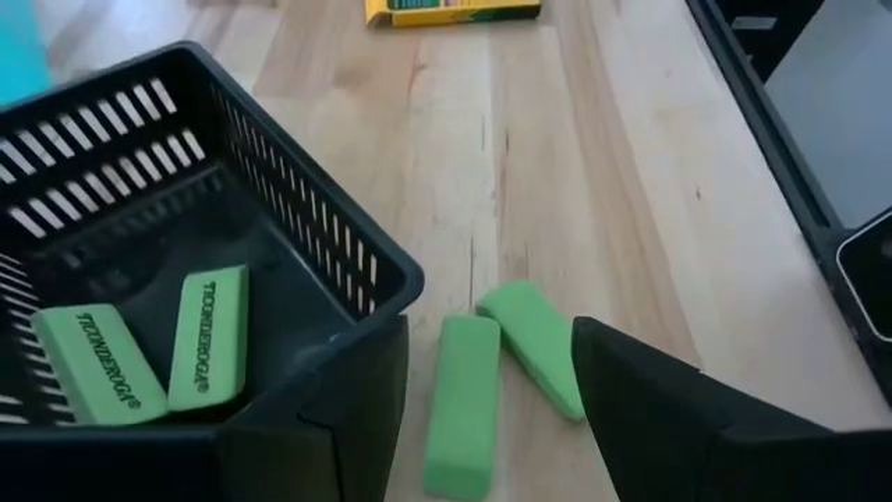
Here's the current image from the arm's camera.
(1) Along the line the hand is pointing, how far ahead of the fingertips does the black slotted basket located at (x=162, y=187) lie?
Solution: 105 mm.
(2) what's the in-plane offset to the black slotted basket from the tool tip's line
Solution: Left: 141 mm and up: 15 mm.
